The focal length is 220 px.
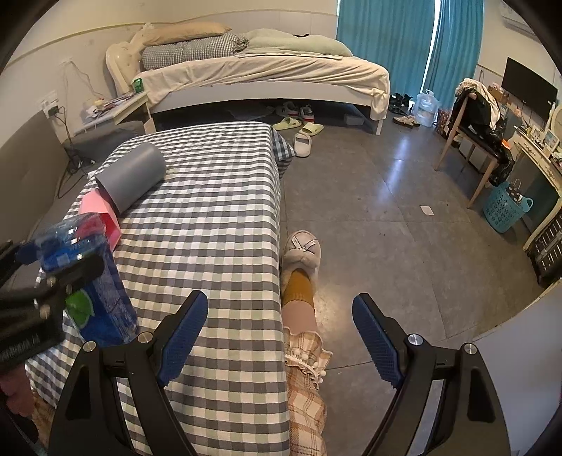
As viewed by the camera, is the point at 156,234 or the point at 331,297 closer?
the point at 156,234

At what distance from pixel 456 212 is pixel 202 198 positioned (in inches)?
56.32

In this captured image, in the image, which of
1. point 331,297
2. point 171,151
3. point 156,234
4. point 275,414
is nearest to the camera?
point 275,414

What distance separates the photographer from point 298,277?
24.45 inches

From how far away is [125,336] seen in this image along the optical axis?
13.6 cm

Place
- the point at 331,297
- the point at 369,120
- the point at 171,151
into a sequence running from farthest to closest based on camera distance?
the point at 369,120 → the point at 331,297 → the point at 171,151

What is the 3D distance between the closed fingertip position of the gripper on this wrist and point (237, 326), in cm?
7.5

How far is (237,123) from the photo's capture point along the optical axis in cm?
43.7

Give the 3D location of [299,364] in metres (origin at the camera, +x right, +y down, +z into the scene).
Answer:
(0.032, 0.213, 0.313)

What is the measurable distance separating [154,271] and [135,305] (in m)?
0.045

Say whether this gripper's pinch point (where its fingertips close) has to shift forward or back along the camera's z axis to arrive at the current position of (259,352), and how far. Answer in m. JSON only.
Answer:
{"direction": "forward", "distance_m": 0.033}

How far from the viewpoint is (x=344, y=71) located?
115.4 centimetres

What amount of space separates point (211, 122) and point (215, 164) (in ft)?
5.213

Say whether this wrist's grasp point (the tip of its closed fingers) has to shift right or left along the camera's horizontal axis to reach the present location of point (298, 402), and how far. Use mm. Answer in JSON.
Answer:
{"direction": "right", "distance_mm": 23}

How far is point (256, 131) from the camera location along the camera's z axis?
406mm

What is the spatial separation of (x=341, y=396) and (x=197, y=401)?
58.9 centimetres

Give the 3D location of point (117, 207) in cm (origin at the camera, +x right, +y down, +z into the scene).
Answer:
(-22.1, -3.9, 23.0)

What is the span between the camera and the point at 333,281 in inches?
30.37

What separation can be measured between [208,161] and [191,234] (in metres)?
0.157

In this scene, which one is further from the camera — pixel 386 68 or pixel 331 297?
pixel 386 68

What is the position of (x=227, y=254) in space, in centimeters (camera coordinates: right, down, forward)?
(-5.6, 2.0, 22.4)

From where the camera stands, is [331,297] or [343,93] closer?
[331,297]

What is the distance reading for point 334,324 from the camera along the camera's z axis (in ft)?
2.198

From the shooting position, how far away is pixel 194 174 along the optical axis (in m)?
0.311

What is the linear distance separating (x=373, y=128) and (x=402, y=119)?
692mm

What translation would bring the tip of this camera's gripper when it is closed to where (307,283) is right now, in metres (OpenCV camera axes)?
(0.079, 0.105, 0.496)

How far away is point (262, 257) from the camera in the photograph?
0.220m
